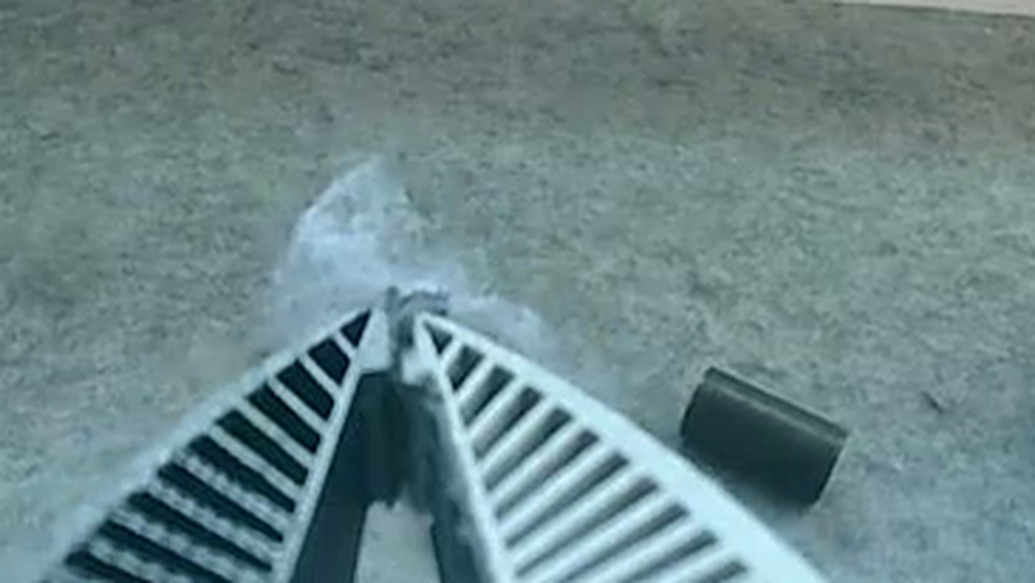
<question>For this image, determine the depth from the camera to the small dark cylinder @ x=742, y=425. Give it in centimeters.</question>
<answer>about 29.0 cm</answer>
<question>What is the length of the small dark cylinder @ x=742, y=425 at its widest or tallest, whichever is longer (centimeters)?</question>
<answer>about 3.3 cm</answer>
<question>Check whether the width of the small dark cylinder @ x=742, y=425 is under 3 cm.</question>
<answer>yes</answer>
